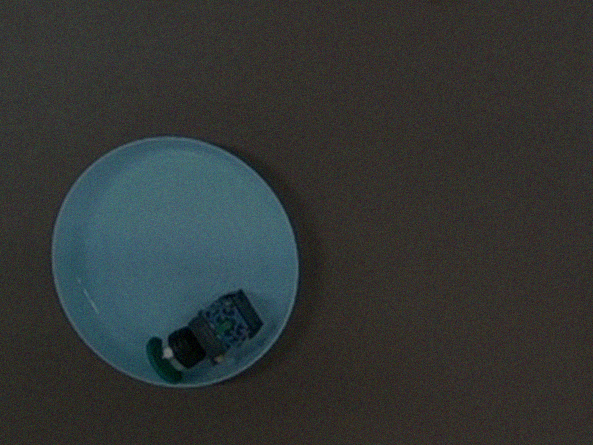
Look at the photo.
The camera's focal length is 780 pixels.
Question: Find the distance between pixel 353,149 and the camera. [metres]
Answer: 0.557 m

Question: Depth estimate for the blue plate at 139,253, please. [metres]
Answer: 0.597 m

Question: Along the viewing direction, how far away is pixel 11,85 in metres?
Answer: 0.608 m

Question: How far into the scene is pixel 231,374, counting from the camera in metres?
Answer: 0.570 m

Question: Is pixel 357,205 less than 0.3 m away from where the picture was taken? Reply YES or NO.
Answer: NO

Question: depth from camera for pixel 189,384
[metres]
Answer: 0.580 m

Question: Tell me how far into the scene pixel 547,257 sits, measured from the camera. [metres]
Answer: 0.534 m

